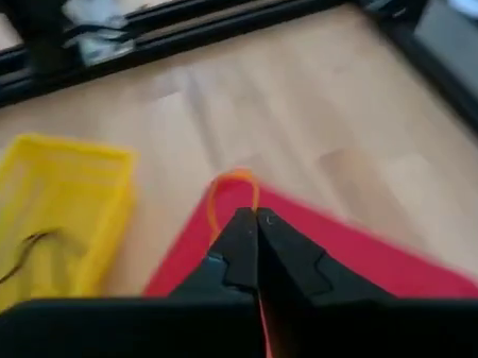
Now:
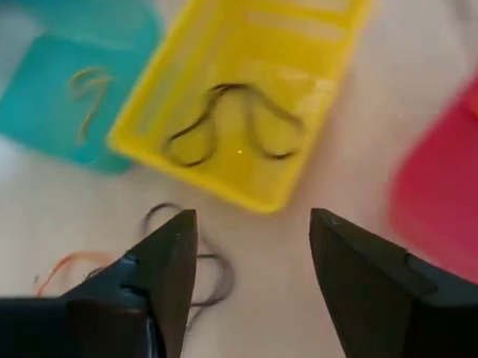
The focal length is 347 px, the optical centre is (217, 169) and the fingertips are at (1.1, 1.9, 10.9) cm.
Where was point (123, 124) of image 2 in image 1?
out of view
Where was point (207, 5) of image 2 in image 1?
[13, 171]
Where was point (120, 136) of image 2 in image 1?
out of view
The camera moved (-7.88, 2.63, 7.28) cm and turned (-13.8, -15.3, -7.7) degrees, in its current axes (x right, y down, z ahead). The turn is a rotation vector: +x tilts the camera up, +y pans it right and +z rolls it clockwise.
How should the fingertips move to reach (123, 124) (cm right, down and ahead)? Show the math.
Same point in image 1: out of view, so can't triangulate
Depth ≈ 21.3 cm
Right of the camera = (x - centre x) · depth / focal length = (123 - 217) · 21.3 / 347 = -5.8 cm
Down from the camera = (y - centre y) · depth / focal length = (124 - 169) · 21.3 / 347 = -2.8 cm
From the fingertips = (right, down, depth) - fingertips = (-5.8, -2.8, 21.3) - (1.1, 1.9, 10.9) = (-6.9, -4.7, 10.4) cm
If I closed now, would that point be between the fingertips? no
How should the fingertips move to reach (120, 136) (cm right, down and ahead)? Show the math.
Same point in image 1: out of view, so can't triangulate
Depth ≈ 21.3 cm
Right of the camera = (x - centre x) · depth / focal length = (120 - 217) · 21.3 / 347 = -6.0 cm
Down from the camera = (y - centre y) · depth / focal length = (136 - 169) · 21.3 / 347 = -2.0 cm
From the fingertips = (right, down, depth) - fingertips = (-6.0, -2.0, 21.3) - (1.1, 1.9, 10.9) = (-7.1, -3.9, 10.4) cm
If I closed now, would that point be between the fingertips? no
